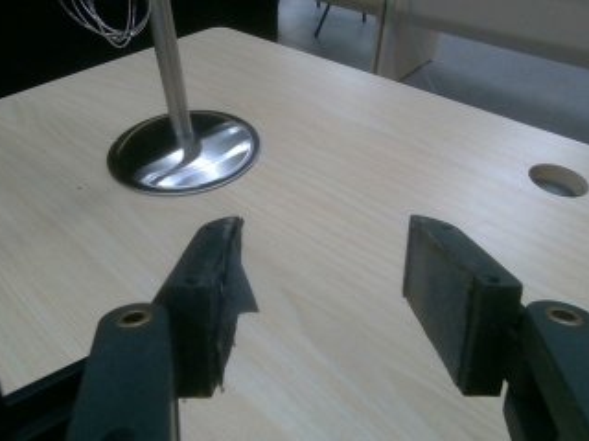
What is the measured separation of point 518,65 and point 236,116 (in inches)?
86.81

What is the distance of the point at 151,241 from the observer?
1.002 feet

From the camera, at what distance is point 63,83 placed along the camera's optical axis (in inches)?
19.61

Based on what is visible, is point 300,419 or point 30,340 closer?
point 300,419

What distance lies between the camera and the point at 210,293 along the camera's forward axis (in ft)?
0.228

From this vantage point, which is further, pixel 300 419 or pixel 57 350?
pixel 57 350

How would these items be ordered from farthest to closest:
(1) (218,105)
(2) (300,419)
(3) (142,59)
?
(3) (142,59) → (1) (218,105) → (2) (300,419)

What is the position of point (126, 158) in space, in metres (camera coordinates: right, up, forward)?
(-0.159, 0.058, 0.375)

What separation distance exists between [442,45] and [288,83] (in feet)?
7.047

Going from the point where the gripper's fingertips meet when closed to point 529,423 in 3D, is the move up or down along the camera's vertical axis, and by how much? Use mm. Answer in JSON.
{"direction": "down", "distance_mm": 25}

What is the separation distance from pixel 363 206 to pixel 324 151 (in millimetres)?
85

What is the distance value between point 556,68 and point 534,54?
925 millimetres

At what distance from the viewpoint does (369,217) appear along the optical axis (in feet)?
1.074

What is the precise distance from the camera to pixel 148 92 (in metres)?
0.482

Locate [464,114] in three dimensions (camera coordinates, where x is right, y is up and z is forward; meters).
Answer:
(0.192, 0.119, 0.452)

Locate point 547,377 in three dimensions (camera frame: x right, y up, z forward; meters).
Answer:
(0.036, -0.022, 0.057)

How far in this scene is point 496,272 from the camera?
7.1 centimetres

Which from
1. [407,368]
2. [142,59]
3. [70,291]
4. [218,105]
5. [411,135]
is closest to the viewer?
[407,368]

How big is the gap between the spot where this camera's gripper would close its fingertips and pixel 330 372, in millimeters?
146

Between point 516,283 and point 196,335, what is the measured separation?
0.184 feet

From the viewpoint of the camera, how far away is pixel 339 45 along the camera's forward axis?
7.249 feet

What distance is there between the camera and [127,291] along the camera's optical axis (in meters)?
0.272

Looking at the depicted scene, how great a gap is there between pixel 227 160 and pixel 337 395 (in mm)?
232

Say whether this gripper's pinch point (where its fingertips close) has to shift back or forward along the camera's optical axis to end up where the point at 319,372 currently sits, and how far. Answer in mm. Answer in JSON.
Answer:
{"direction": "forward", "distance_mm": 120}

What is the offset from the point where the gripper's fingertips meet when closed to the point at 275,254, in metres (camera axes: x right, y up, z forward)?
(-0.022, -0.019, 0.185)

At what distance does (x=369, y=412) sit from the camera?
8.52 inches

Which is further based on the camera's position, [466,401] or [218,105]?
[218,105]
